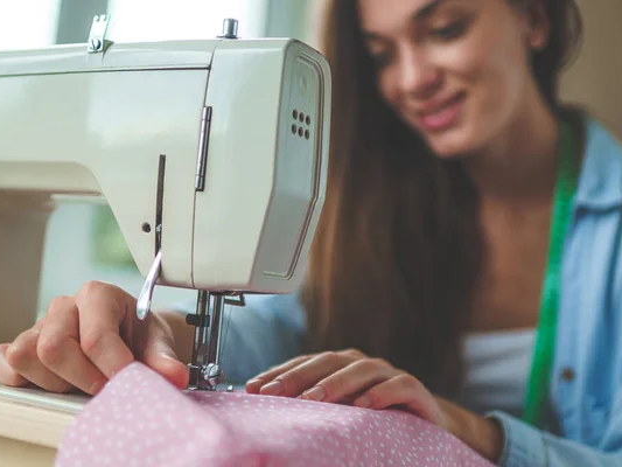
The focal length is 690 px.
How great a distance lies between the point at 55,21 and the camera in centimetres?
139

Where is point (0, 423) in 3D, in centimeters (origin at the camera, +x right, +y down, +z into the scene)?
(-24, 15, 53)

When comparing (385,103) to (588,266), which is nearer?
(588,266)

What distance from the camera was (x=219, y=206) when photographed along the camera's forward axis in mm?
590

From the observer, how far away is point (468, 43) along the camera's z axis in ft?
4.06

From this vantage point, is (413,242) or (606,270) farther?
(413,242)

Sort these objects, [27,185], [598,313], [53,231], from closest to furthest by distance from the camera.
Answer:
[27,185] → [598,313] → [53,231]

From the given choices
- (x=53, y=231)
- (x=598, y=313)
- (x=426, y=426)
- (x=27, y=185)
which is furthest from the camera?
(x=53, y=231)

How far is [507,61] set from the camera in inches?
49.2

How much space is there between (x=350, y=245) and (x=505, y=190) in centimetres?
33

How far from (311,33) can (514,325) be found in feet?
2.29

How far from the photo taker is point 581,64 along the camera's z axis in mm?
1224

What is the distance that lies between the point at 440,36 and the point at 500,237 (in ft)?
1.30

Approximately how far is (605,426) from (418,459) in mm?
771

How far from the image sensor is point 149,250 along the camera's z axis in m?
0.63

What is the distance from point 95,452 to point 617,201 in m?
1.04

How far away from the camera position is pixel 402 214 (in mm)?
1416

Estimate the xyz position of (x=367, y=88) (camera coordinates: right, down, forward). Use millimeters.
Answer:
(113, -294, 1397)

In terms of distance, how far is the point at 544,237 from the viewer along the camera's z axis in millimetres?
1273

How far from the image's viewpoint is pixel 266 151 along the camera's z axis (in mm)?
581

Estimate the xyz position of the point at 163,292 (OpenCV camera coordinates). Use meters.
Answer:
(-0.30, 0.12, 1.39)

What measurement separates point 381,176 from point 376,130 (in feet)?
0.31
